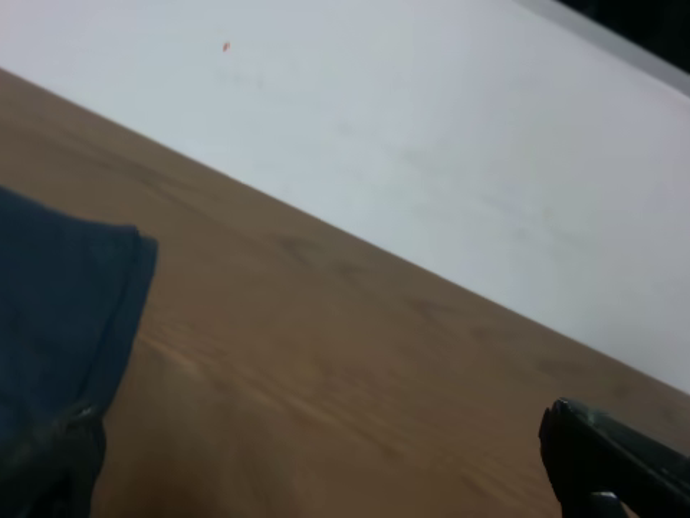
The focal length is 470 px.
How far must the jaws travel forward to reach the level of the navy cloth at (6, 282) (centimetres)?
25.2 centimetres.
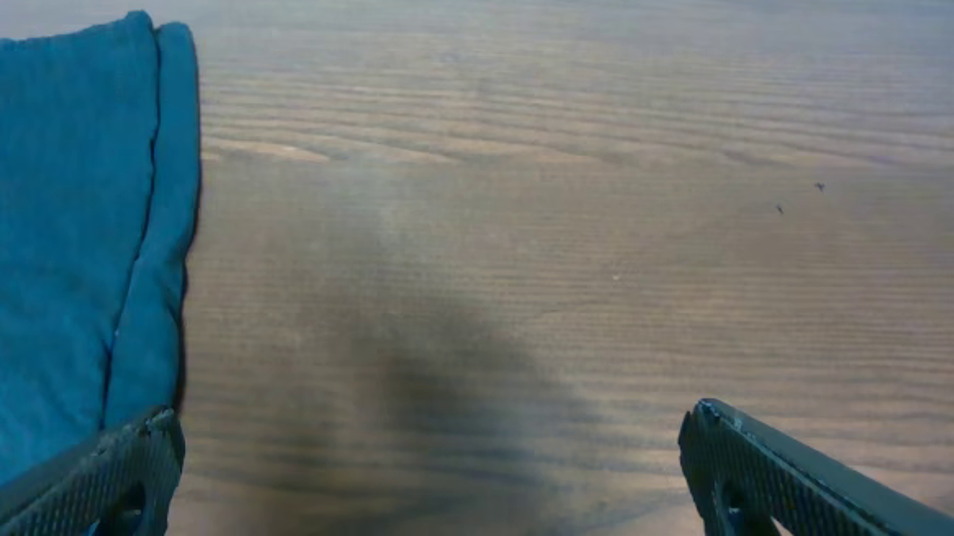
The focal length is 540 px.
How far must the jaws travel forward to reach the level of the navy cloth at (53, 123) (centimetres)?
22.9 centimetres.
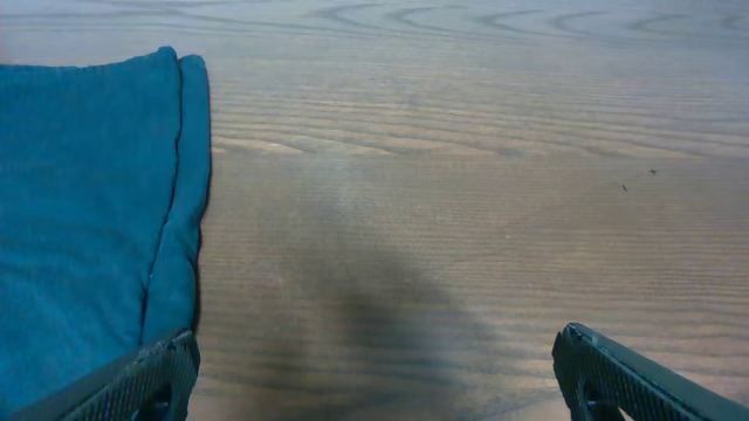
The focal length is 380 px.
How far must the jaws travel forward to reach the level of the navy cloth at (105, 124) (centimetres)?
23.2 centimetres.
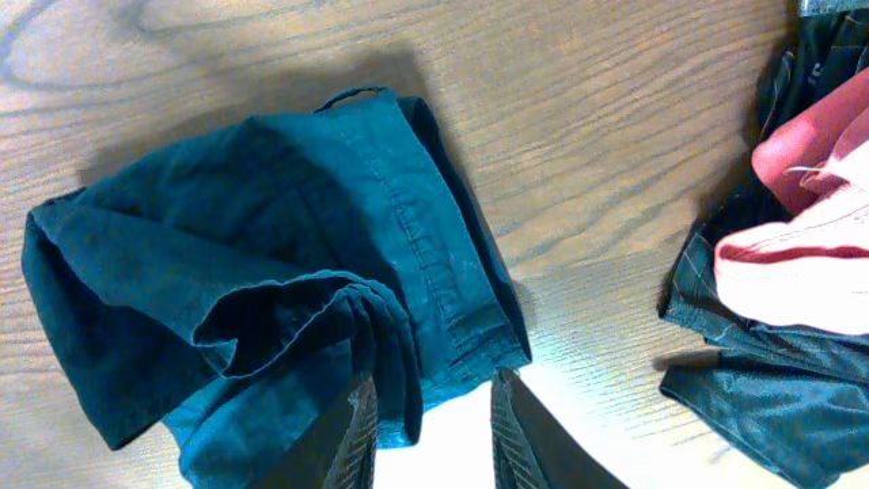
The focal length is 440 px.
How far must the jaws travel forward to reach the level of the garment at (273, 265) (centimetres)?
15.9 centimetres.
